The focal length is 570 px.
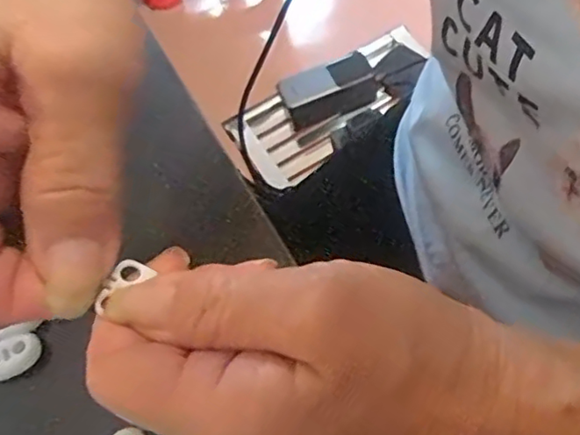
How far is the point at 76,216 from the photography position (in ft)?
0.539

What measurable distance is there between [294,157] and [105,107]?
0.671 m

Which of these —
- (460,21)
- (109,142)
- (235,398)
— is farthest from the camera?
(460,21)

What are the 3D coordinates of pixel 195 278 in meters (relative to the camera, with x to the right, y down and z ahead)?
(-0.024, 0.017, 0.164)

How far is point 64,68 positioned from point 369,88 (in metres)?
0.715

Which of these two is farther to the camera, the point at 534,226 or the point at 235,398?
the point at 534,226

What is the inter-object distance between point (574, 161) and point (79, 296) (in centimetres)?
17.1

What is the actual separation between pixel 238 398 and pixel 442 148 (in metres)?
0.217

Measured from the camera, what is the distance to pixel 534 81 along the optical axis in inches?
7.88

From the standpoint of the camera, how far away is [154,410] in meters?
0.149

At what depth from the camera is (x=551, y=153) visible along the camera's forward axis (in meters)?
0.216

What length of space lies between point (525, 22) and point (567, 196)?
0.237 ft

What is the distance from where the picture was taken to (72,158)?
0.526 feet

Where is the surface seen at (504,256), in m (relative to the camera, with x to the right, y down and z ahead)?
(0.109, 0.019, 0.272)

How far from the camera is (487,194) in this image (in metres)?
0.286

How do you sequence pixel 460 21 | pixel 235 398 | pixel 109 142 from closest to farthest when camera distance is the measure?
pixel 235 398
pixel 109 142
pixel 460 21

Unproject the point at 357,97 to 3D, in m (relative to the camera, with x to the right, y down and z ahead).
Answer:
(0.104, -0.169, 0.833)

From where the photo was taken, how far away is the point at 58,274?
0.165 meters

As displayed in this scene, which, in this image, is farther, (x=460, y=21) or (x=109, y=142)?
(x=460, y=21)

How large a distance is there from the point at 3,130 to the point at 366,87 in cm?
71.4

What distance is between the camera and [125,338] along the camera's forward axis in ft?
0.542

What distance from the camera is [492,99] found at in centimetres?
23.9
